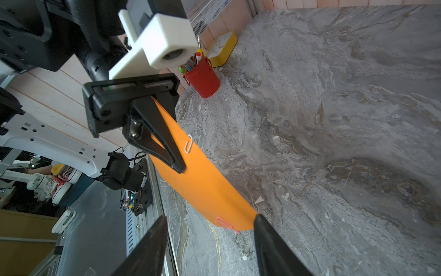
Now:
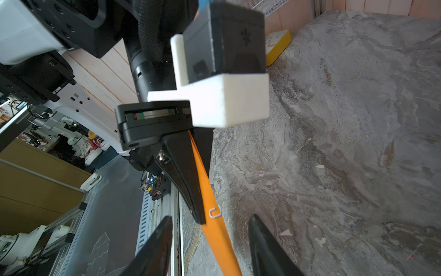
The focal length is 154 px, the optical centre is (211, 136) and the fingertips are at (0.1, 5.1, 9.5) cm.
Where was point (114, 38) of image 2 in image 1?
[65, 53]
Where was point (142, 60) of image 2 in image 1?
[95, 58]
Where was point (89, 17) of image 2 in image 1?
[37, 34]
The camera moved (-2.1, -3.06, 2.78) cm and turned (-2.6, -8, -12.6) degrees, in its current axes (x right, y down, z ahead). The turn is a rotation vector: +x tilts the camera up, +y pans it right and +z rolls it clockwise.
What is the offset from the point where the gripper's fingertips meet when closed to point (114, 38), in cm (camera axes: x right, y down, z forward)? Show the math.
In image 1: (65, 53)
Lens distortion: small, but non-square pixels can throw off triangulation
Estimated depth ≈ 14.8 cm
Right of the camera ≈ -9.4 cm
Down from the camera ≈ -8.7 cm
Offset = (right, down, depth) - fingertips = (-9.4, -8.7, 14.8) - (0.1, 5.1, 9.5) = (-9.5, -13.8, 5.3) cm
Between the fingers? no
